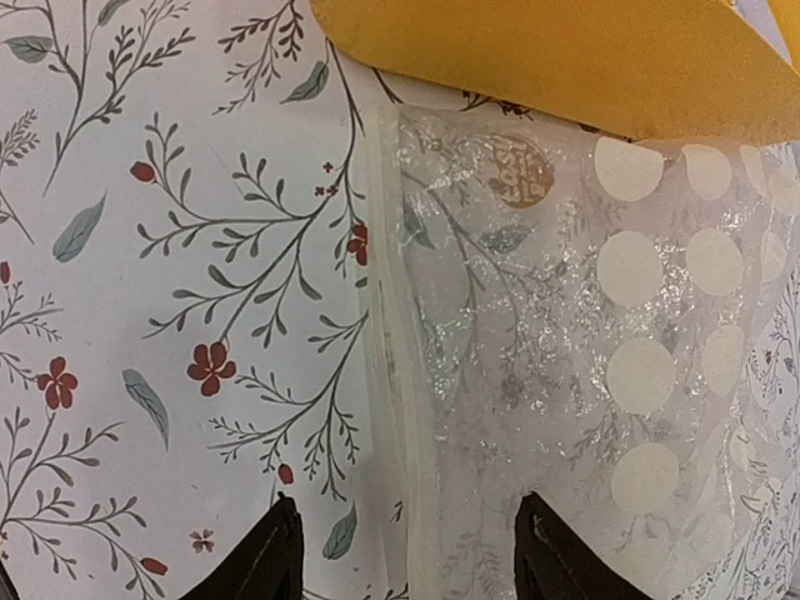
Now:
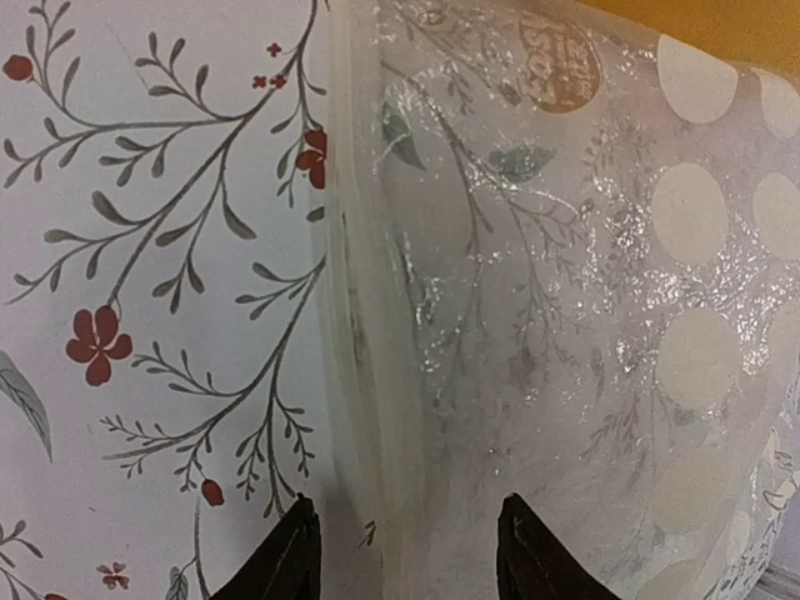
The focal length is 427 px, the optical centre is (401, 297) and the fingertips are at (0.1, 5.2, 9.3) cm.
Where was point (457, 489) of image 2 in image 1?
[461, 478]
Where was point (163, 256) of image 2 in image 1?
[258, 310]
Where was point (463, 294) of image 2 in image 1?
[464, 336]
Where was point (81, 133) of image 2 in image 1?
[197, 224]
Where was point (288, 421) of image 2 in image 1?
[342, 423]
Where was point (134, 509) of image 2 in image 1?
[226, 486]
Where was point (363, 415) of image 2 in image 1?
[393, 420]
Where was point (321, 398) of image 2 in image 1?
[365, 407]
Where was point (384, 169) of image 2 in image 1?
[406, 251]
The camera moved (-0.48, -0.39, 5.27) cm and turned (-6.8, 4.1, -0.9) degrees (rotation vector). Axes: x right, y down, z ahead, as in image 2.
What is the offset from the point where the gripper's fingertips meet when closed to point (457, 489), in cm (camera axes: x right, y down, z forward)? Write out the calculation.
Match in image 1: (461, 478)
Lens distortion: significant, but it mostly cancels in the depth
Without the rotation = (461, 478) rotated by (6.8, -4.1, 0.9) degrees = (426, 420)
Shift in y = 420 − 489 = -69 px
Pixels from centre = 420 − 297 = 123 px
Depth = (focal length × move down − pixels from centre × move ahead) / shift = (427 × (-0.39) − 123 × 5.27) / (-69) = (-166.53 − 648.21) / (-69) = -814.74 / (-69) = 11.8 cm
Right of the camera ≈ 1.7 cm
Down from the camera ≈ 5.8 cm
Offset = (right, down, depth) − fingertips = (1.7, 5.8, 11.8) − (0.1, 5.2, 9.3) = (1.6, 0.6, 2.5) cm
Between the fingers? no
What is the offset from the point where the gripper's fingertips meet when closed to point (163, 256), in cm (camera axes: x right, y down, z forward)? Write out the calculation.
Match in image 1: (258, 310)
Lens distortion: too large to triangulate
Estimated depth ≈ 9.0 cm
Right of the camera ≈ -5.7 cm
Down from the camera ≈ -1.0 cm
Offset = (right, down, depth) − fingertips = (-5.7, -1.0, 9.0) − (0.1, 5.2, 9.3) = (-5.8, -6.2, -0.3) cm
Between the fingers? no
